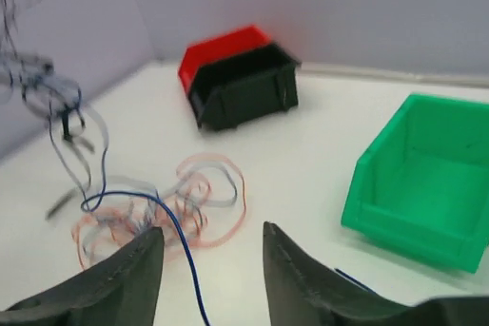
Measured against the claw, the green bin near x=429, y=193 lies right.
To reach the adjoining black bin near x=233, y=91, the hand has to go right.
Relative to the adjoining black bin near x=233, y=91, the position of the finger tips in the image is lower.
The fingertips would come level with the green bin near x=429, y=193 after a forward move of 7 inches.
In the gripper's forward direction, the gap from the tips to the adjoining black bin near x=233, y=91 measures 15 inches.
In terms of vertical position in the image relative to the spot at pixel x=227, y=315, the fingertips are further up.
